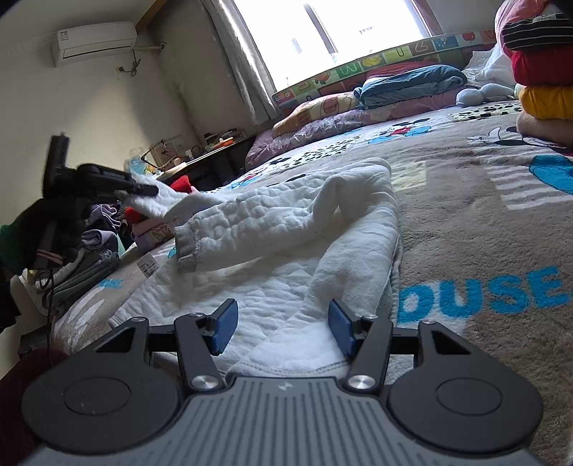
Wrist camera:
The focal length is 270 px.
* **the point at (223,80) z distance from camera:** 1853 mm
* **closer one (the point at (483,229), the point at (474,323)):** The point at (474,323)
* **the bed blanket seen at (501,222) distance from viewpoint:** 153 mm
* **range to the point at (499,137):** 309 mm
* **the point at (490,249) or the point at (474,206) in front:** The point at (490,249)
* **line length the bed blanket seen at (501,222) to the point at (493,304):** 87 mm
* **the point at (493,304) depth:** 106 mm
